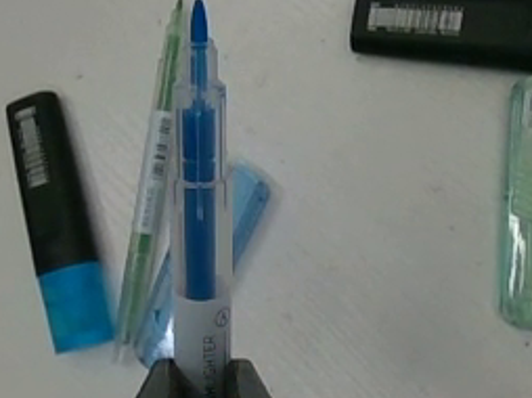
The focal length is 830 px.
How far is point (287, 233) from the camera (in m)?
0.312
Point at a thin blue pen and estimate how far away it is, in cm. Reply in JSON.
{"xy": [200, 149], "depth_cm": 12.2}
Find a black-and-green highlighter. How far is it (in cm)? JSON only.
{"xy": [514, 30], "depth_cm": 27.3}
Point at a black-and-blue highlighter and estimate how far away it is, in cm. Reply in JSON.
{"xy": [55, 250], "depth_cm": 32.5}
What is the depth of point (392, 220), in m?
0.300
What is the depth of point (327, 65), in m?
0.307
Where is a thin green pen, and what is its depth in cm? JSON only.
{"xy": [151, 191], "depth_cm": 32.7}
